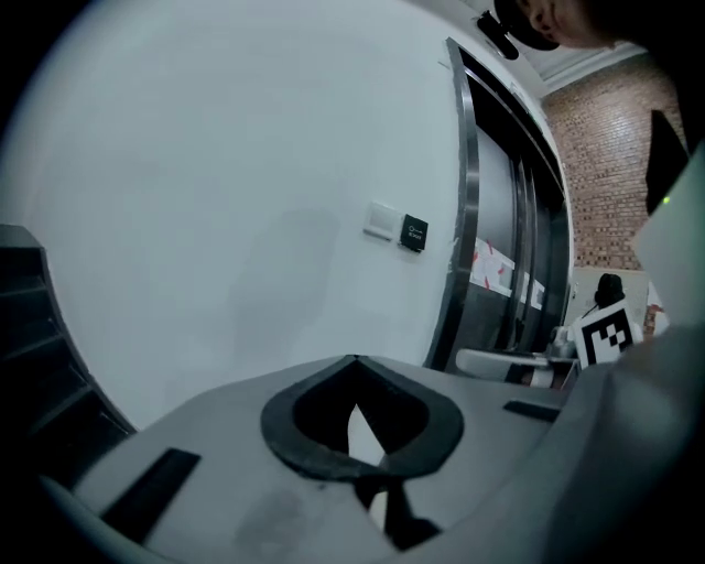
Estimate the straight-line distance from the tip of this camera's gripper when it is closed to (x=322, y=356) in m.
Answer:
0.35

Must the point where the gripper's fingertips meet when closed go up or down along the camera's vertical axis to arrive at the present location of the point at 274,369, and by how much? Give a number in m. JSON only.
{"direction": "down", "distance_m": 0.182}

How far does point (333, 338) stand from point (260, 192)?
412mm

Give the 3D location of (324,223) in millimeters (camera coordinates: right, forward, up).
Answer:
(-72, 393, 139)

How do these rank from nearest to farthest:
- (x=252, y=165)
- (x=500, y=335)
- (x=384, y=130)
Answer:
1. (x=252, y=165)
2. (x=384, y=130)
3. (x=500, y=335)

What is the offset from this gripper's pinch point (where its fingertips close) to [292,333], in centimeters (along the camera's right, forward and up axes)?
(-16.1, 28.0, -8.0)

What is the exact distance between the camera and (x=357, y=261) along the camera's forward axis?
0.42 meters

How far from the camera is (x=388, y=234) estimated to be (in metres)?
0.44

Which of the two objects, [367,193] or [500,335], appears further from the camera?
[500,335]

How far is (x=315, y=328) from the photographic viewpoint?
404 millimetres

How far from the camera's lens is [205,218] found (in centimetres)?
31.4

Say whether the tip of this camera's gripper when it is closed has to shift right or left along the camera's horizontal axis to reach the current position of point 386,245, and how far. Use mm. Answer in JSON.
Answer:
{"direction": "right", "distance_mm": 80}

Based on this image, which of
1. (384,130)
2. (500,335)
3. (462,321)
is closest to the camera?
(384,130)

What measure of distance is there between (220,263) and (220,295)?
0.253 feet

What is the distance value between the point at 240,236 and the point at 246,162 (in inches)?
7.68

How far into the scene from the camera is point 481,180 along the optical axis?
2.519 ft

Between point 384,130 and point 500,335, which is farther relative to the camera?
point 500,335

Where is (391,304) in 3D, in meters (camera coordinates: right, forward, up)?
(0.106, 0.454, -0.070)

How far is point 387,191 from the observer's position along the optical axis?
429 millimetres

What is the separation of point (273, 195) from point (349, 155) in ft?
0.76

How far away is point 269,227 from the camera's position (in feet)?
1.18

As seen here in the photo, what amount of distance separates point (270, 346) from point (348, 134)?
2.015ft

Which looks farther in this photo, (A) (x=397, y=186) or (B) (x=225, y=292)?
(A) (x=397, y=186)

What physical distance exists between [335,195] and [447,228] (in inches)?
14.57

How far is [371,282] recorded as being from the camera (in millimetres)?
435

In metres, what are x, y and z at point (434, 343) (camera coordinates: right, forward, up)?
(0.257, 0.480, -0.202)

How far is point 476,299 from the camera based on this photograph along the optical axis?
799 mm
